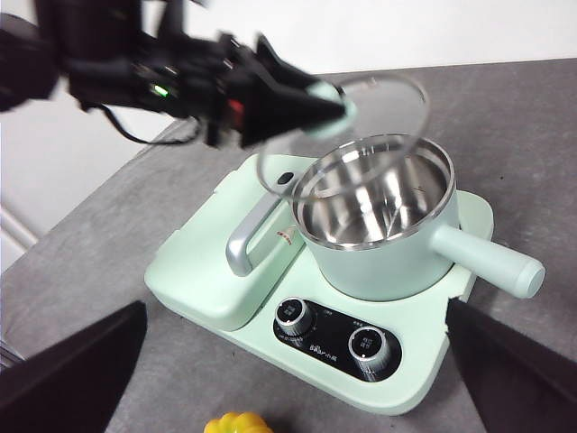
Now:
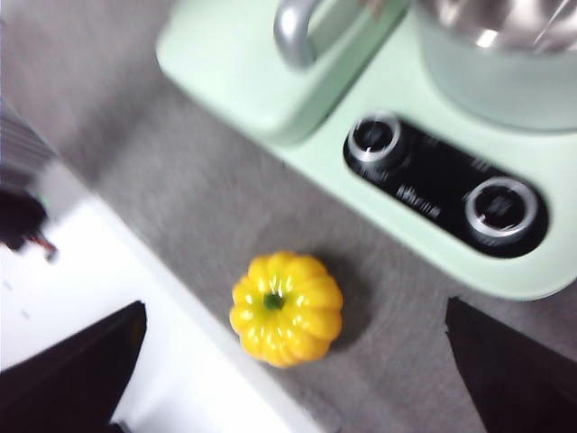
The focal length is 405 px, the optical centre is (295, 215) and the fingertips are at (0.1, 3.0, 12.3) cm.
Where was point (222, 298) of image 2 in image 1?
out of view
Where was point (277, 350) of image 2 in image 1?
out of view
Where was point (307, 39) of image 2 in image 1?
[247, 256]
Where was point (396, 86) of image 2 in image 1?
[304, 282]
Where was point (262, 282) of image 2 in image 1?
out of view
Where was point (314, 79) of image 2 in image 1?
[251, 280]
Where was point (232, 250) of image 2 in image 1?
[189, 429]
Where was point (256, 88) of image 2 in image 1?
[214, 290]
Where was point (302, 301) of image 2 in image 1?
out of view
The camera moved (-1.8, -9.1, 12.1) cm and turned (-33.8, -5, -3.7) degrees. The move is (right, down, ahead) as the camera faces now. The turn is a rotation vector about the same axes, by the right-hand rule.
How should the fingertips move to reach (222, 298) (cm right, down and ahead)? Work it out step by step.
In image 1: out of view, so can't triangulate
Depth by eye: about 35.5 cm
Right of the camera = (x - centre x) * depth / focal length = (222 - 295) * 35.5 / 405 = -6.4 cm
Down from the camera = (y - centre y) * depth / focal length = (298 - 215) * 35.5 / 405 = 7.3 cm
From the fingertips = (right, down, depth) - fingertips = (-6.4, 7.3, 35.5) - (0.1, 3.0, 12.3) = (-6.5, 4.3, 23.2) cm
Between the fingers? no
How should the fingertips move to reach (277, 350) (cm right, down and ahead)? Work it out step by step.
In image 1: out of view, so can't triangulate
Depth by eye: about 27.4 cm
Right of the camera = (x - centre x) * depth / focal length = (277 - 295) * 27.4 / 405 = -1.2 cm
Down from the camera = (y - centre y) * depth / focal length = (350 - 215) * 27.4 / 405 = 9.1 cm
From the fingertips = (right, down, depth) - fingertips = (-1.2, 9.1, 27.4) - (0.1, 3.0, 12.3) = (-1.3, 6.1, 15.1) cm
Between the fingers? no
